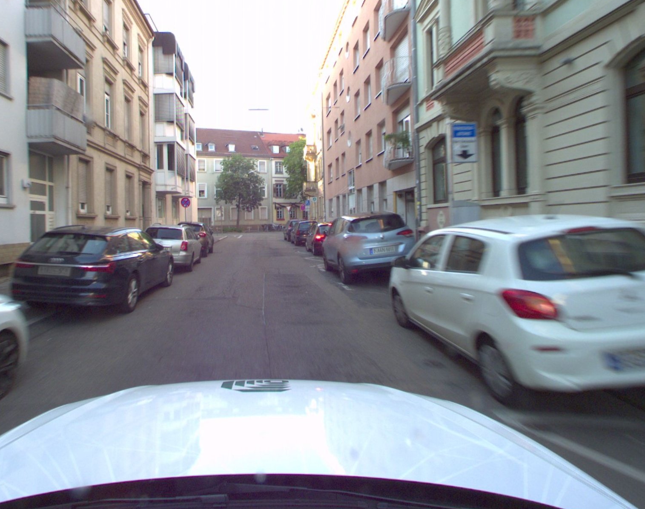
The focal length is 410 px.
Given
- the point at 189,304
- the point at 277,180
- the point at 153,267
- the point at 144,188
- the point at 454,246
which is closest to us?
the point at 454,246

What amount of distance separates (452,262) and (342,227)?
5.29 metres

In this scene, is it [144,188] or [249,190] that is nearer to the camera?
[144,188]

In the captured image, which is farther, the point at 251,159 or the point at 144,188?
the point at 251,159

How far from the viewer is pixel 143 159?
20.4 m

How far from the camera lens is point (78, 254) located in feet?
19.5

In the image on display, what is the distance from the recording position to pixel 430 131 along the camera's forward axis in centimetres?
1429

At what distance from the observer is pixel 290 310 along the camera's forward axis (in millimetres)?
7082

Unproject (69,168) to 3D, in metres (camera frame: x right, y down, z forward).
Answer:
(-8.04, -2.67, 11.78)

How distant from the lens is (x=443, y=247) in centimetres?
475

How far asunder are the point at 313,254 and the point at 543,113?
1100 cm

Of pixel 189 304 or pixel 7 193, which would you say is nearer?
pixel 189 304

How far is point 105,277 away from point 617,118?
8743 millimetres

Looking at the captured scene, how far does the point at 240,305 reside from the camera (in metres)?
7.27

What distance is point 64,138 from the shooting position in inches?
406

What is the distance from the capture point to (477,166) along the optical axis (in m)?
11.4

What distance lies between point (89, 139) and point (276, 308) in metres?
10.9

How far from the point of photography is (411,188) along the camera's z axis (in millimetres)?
17091

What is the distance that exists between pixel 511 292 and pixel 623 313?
0.71 metres

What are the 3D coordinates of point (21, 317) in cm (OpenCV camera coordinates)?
(-290, 61, 359)

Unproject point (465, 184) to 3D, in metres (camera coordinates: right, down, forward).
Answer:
(3.86, -1.96, 12.36)

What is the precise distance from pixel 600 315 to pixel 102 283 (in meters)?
5.96

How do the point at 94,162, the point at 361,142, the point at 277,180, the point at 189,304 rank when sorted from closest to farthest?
the point at 189,304 < the point at 94,162 < the point at 361,142 < the point at 277,180
